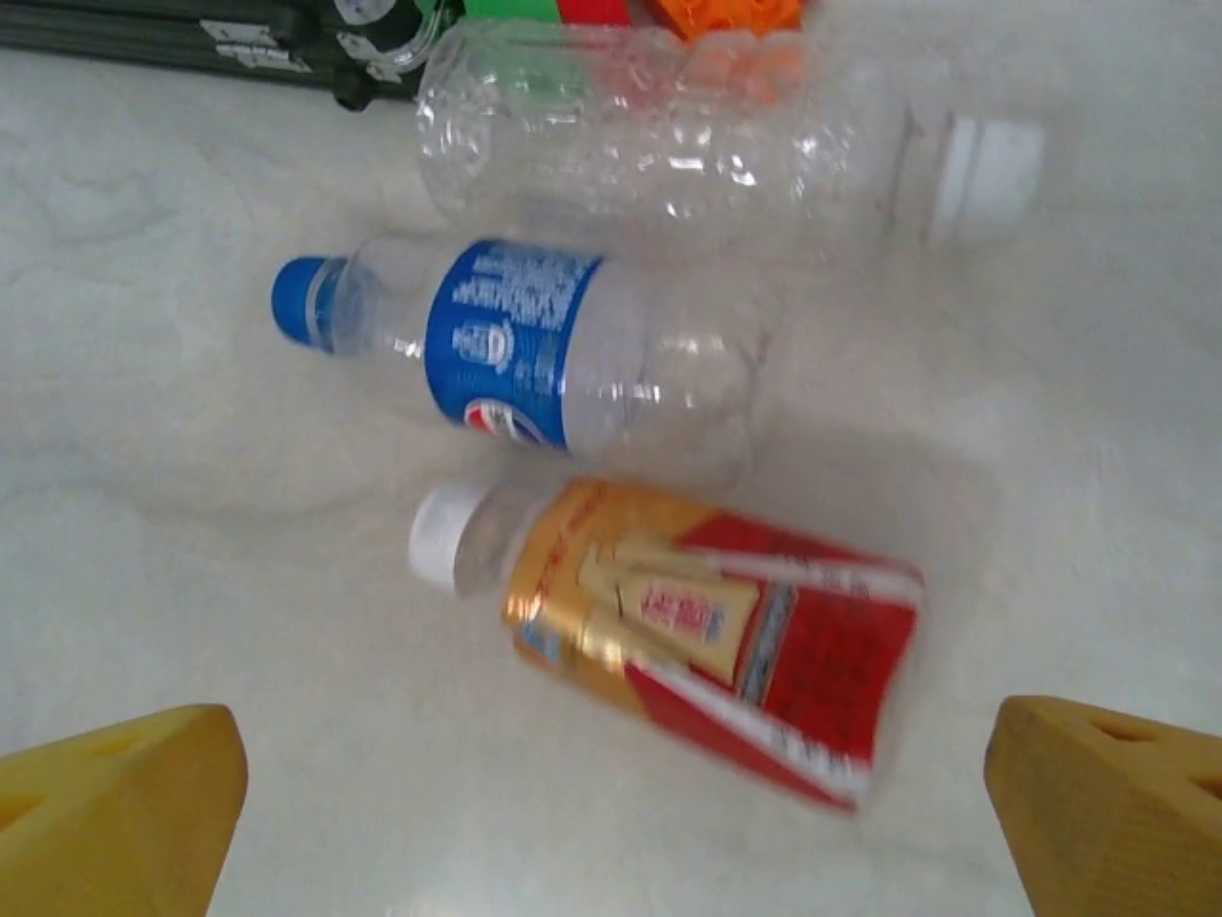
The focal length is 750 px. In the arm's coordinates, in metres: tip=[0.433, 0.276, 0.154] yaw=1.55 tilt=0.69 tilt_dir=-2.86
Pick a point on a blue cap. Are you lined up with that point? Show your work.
Blue cap: pixel (302, 291)
Where the gripper would land, going straight down: (696, 685)
Offset right in the picture ≈ -0.120 m
Offset up in the picture ≈ 0.115 m
Picture right, in the arm's axes = (cos(yaw), sin(yaw)) = (cos(1.55), sin(1.55)) = (0.021, 1.000)
Picture up, in the arm's axes = (-sin(yaw), cos(yaw)) = (-1.000, 0.021)
Move = offset right × picture right + offset up × picture up = -0.120 × (0.021, 1.000) + 0.115 × (-1.000, 0.021) = (-0.118, -0.118) m
New position = tip + move = (0.433, 0.276) + (-0.118, -0.118) = (0.315, 0.158) m
Distance to move = √((-0.118)² + (-0.118)²) = 0.167 m
Lined up (within 0.02 m)? 0.167 ≥ 0.02, so no
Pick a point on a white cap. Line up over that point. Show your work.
White cap: pixel (995, 157)
Where the gripper would land, going straight down: (696, 685)
Offset right in the picture ≈ 0.075 m
Offset up in the picture ≈ 0.120 m
Picture right, in the arm's axes = (cos(yaw), sin(yaw)) = (cos(1.55), sin(1.55)) = (0.021, 1.000)
Picture up, in the arm's axes = (-sin(yaw), cos(yaw)) = (-1.000, 0.021)
Move = offset right × picture right + offset up × picture up = 0.075 × (0.021, 1.000) + 0.120 × (-1.000, 0.021) = (-0.118, 0.078) m
New position = tip + move = (0.433, 0.276) + (-0.118, 0.078) = (0.315, 0.354) m
Distance to move = √((-0.118)² + 0.078²) = 0.141 m
Already lined up (within 0.02 m)? 0.141 ≥ 0.02, so no
